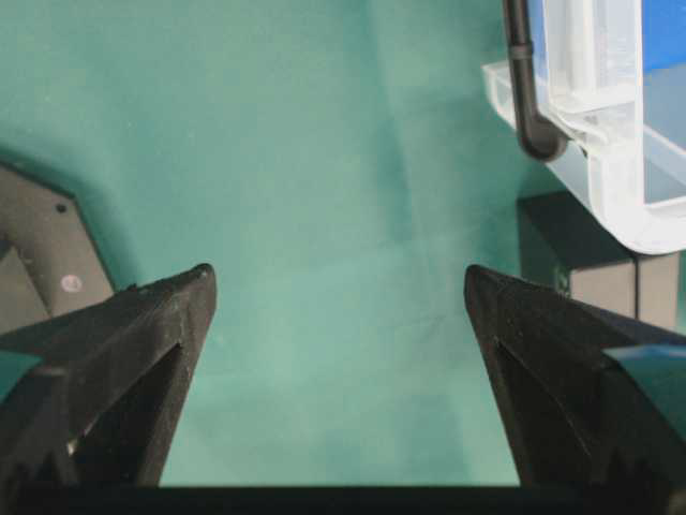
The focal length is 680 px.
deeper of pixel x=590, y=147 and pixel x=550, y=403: pixel x=590, y=147
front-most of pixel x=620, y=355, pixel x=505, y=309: pixel x=620, y=355
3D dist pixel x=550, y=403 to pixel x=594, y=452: 3.8 cm
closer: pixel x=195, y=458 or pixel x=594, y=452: pixel x=594, y=452
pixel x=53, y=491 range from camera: 9.1 cm
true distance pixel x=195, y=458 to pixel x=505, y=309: 40.1 cm
